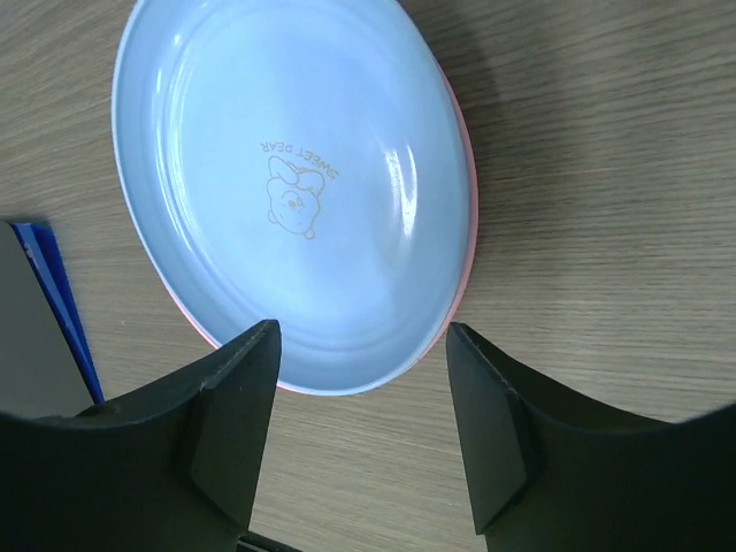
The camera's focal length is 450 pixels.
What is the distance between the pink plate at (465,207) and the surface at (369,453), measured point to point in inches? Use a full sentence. The actual distance between the pink plate at (465,207) and the surface at (369,453) is close to 6.8 inches.
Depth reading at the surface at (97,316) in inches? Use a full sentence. The surface at (97,316) is at a depth of 14.5 inches.
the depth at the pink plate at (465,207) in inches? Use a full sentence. The photo places the pink plate at (465,207) at a depth of 6.2 inches.
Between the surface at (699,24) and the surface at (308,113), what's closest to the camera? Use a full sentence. Between the surface at (308,113) and the surface at (699,24), the nearer to the camera turns out to be the surface at (699,24).
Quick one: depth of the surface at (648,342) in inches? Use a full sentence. The surface at (648,342) sits 6.9 inches from the camera.
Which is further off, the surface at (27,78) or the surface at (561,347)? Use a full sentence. Of the surface at (27,78) and the surface at (561,347), the camera is farther from the surface at (27,78).
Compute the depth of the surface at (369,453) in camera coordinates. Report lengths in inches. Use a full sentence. In camera coordinates, the surface at (369,453) has a depth of 10.5 inches.
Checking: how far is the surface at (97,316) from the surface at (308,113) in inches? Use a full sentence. From the surface at (97,316) to the surface at (308,113) it is 11.1 inches.
